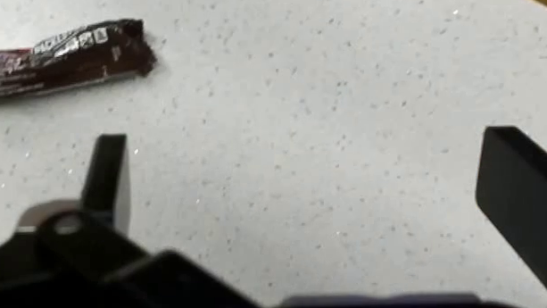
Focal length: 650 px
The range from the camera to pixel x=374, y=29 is 37.8 centimetres.
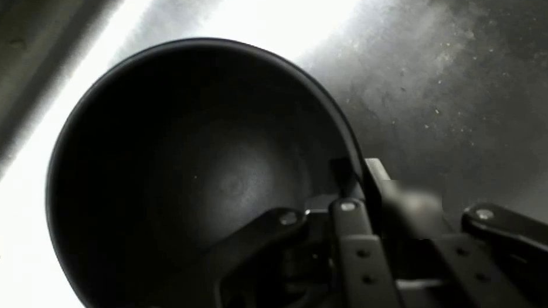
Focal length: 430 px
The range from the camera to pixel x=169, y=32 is 21.5 centimetres.
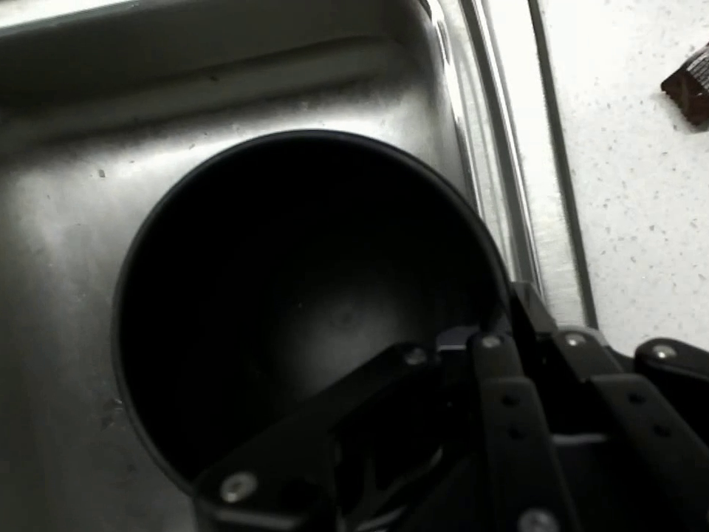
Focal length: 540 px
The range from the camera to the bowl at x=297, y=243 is 21.6 centimetres.
